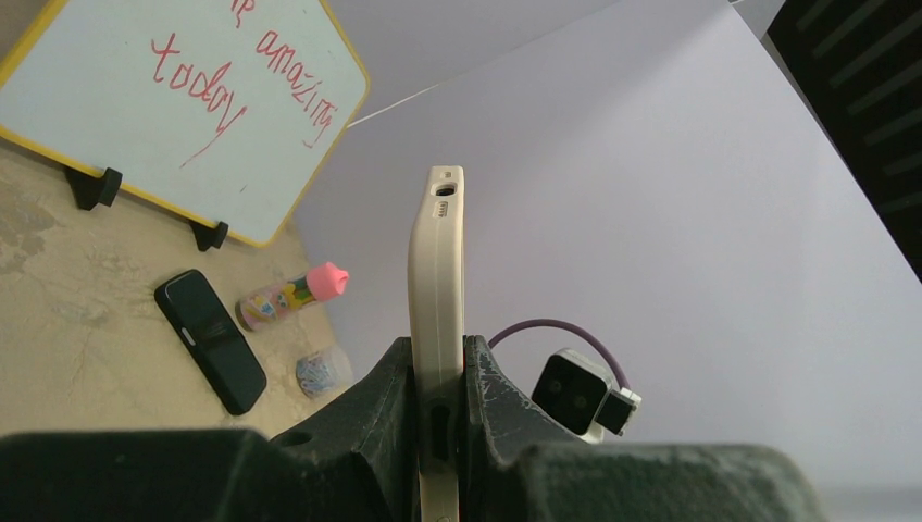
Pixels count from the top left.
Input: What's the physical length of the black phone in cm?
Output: 15.0
